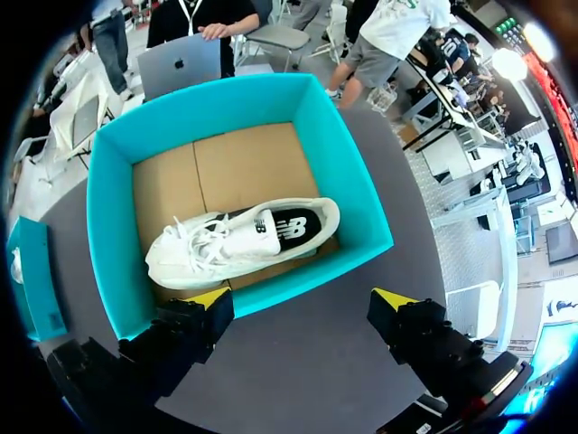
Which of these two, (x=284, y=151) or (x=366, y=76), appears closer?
(x=284, y=151)

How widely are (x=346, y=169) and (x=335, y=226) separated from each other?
3.71 inches

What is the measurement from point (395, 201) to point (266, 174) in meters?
0.308

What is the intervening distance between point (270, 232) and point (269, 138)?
0.748 ft

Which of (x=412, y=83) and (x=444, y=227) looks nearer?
(x=444, y=227)

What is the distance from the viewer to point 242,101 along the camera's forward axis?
0.851 feet

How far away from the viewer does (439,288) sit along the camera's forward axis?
1.433 feet

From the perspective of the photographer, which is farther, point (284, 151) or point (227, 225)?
point (284, 151)

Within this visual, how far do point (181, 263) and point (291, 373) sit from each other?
0.287 meters

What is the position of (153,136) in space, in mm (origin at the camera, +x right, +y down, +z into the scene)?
(-254, -146, 225)

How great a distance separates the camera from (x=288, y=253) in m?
0.232

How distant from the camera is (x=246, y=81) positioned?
21.8 centimetres

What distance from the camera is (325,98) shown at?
0.247 m

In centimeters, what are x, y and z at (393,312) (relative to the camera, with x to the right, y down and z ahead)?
(4.5, 4.4, 7.9)

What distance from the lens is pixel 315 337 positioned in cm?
31.1

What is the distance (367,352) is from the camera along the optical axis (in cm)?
33.4

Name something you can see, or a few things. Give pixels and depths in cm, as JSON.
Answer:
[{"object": "box", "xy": [343, 172], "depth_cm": 27.5}]

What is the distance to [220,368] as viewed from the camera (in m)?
0.249
